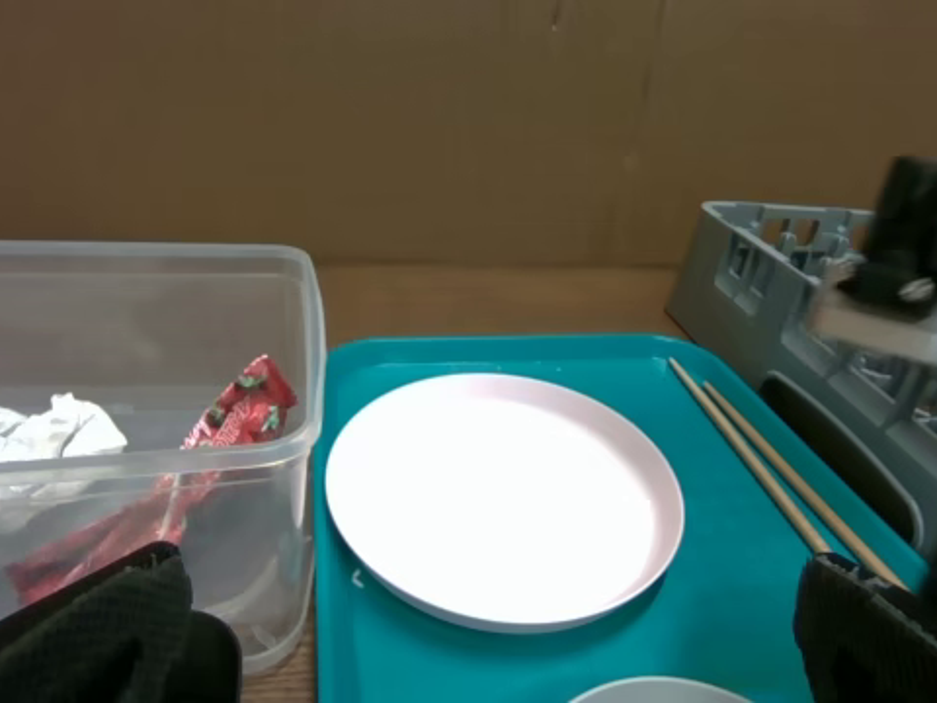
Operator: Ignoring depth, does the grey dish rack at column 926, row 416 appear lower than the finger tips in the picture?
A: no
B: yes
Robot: A
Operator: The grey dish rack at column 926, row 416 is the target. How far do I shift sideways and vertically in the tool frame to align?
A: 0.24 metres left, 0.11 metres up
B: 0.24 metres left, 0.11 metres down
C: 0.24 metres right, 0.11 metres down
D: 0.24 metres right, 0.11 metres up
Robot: C
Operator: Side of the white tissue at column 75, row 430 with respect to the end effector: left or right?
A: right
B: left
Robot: B
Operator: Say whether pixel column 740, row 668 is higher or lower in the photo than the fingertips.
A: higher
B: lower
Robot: B
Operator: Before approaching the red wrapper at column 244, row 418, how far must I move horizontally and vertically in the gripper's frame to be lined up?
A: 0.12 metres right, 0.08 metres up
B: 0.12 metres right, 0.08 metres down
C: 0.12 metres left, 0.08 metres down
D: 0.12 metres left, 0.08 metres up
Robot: C
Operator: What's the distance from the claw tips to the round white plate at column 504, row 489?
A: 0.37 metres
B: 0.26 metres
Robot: B
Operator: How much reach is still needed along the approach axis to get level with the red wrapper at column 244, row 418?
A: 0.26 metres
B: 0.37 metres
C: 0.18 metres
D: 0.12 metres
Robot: C
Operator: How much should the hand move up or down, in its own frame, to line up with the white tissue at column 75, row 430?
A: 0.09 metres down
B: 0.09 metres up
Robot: A
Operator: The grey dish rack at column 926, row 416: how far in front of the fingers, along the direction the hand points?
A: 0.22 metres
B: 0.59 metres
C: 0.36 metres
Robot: A
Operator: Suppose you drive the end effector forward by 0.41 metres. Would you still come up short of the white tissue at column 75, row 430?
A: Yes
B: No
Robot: B
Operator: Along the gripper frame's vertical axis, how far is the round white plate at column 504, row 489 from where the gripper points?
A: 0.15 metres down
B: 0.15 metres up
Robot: A
